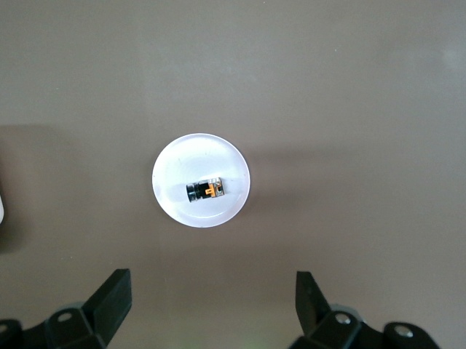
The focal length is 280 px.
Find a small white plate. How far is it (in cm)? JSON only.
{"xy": [194, 158], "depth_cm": 54.1}
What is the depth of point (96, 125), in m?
0.526
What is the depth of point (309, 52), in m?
0.501
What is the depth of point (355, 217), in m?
0.573
